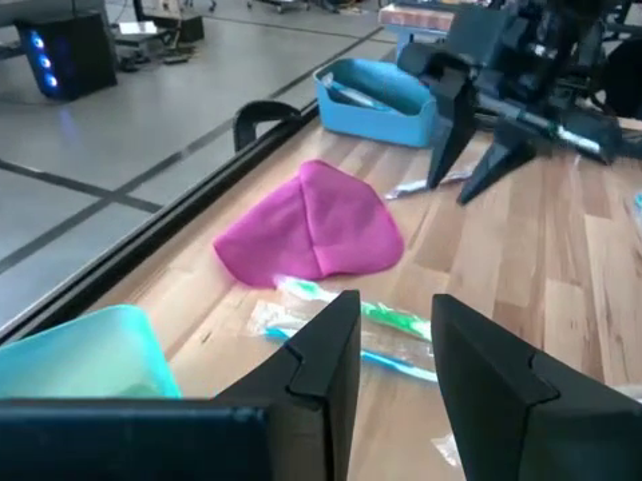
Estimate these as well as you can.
the point at column 280, row 253 vs the point at column 224, row 58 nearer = point at column 280, row 253
the point at column 261, row 457 vs the point at column 464, row 131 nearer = point at column 261, row 457
the point at column 532, row 302 vs the point at column 241, row 152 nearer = point at column 532, row 302
camera depth of the point at column 400, row 315 (centimetres) = 35.0
the point at column 400, row 315 → the point at column 261, row 457 length (centimetres) = 32.5
